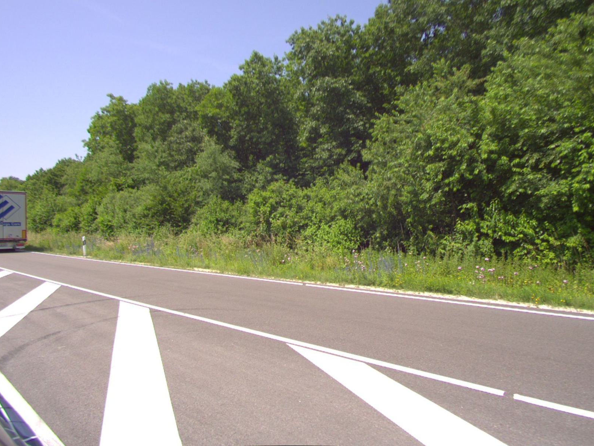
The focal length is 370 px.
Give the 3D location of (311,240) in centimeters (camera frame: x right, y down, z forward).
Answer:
(62, 76, 1632)

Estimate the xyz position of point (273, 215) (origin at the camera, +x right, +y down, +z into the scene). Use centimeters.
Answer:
(-116, -38, 1831)

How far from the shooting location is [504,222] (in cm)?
1126

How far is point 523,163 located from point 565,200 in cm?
155

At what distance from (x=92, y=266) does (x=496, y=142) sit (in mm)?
15568

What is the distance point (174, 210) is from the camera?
24691mm

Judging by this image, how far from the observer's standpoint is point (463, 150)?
461 inches

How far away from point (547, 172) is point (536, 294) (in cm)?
618

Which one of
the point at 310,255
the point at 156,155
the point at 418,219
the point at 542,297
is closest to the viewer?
the point at 542,297

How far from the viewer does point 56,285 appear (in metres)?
9.81

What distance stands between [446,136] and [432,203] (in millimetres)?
2126

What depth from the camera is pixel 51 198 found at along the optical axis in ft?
138

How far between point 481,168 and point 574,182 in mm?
2343

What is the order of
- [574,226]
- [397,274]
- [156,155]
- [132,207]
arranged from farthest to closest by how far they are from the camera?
[156,155]
[132,207]
[574,226]
[397,274]

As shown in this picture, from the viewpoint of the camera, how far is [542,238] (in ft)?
34.9

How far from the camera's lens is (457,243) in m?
12.2

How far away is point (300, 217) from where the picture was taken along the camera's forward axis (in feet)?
57.8

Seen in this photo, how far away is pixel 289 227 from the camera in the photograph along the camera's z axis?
17131mm

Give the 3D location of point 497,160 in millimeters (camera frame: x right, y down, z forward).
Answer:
(6049, -1825, 11219)

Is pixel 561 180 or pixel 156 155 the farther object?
pixel 156 155

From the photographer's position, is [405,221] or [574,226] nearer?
[574,226]

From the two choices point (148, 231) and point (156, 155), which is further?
point (156, 155)

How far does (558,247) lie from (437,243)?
337 centimetres
